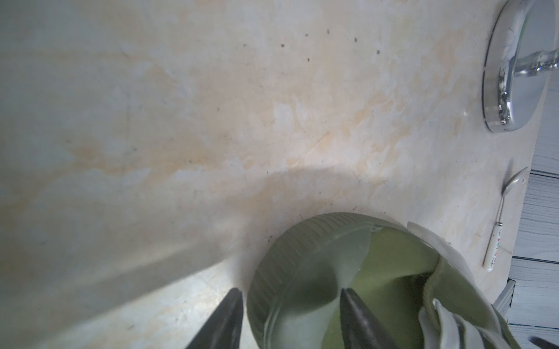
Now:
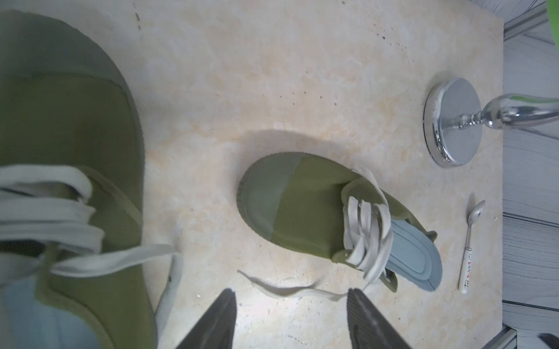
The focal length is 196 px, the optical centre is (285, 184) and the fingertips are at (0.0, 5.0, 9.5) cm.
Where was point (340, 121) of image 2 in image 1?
[385, 85]
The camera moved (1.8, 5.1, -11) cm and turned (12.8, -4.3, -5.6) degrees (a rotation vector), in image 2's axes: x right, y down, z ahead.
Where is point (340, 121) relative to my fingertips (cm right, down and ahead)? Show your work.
Same point in image 1: (385, 85)
Lens distortion: small
With the camera's turn undone = (385, 85) rotated by (-12.8, 4.3, 5.6) degrees = (403, 142)
Parallax in x = 403 - 340 = 63 px
Pixels from centre = 403 - 285 = 118 px
Depth = (focal length * move right - pixels from centre * move ahead) / parallax = (196 * 1.8 - 118 * (-11)) / 63 = (352.8 - (-1298)) / 63 = 1650.8 / 63 = 26.2 cm
Right of the camera: about 7.4 cm
Down from the camera: about -7.9 cm
From the fingertips = (right, down, depth) - fingertips = (7.4, -7.9, 26.2) - (0.0, 5.0, 9.5) = (7.4, -12.9, 16.7) cm
Between the fingers? no
